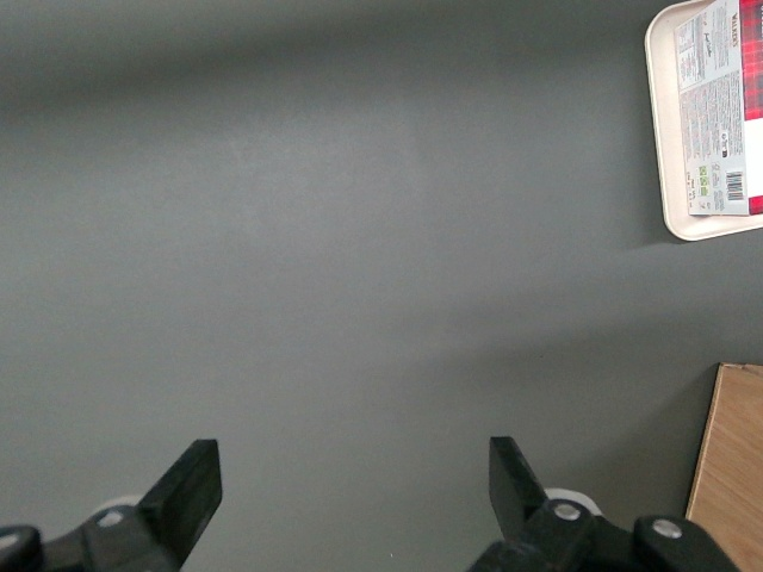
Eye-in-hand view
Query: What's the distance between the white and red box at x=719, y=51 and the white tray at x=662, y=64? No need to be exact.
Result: ~8cm.
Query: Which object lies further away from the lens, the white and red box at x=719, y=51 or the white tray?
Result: The white tray.
